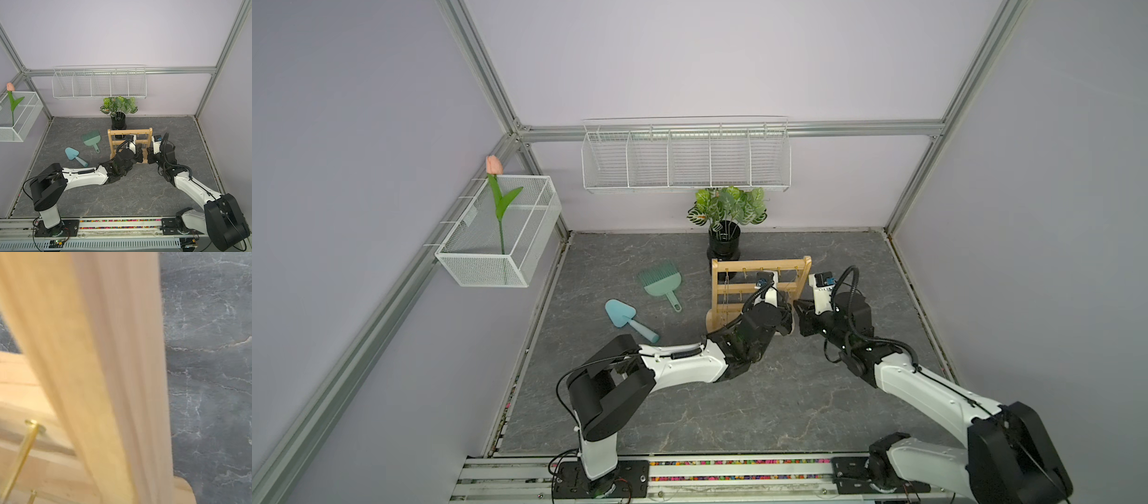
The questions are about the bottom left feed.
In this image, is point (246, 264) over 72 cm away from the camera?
Nope
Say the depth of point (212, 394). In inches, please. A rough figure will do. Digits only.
11
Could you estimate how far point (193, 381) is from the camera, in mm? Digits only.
297
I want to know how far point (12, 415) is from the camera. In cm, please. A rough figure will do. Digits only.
9
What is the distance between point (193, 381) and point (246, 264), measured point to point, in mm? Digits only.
159
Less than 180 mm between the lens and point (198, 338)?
Nope
